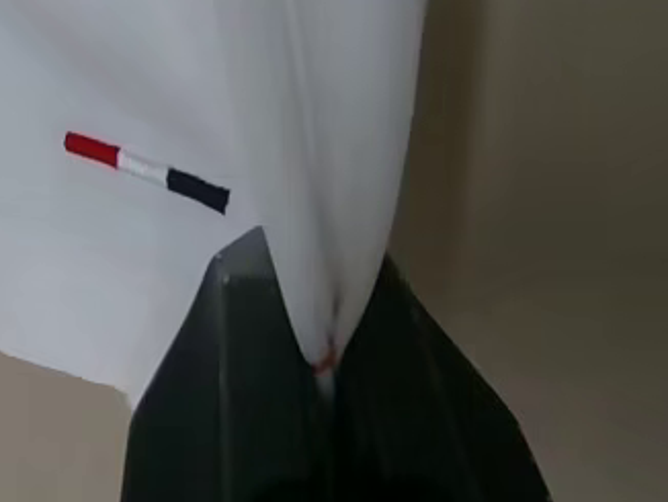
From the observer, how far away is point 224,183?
0.125 metres

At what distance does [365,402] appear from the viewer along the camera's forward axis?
66 mm

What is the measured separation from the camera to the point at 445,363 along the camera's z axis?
70 millimetres

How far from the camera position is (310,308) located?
0.230 feet

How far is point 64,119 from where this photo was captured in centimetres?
14.5

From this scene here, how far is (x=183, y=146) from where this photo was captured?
0.130 metres

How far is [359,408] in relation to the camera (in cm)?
6.6

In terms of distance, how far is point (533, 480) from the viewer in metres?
0.068

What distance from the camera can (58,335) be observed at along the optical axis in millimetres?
154
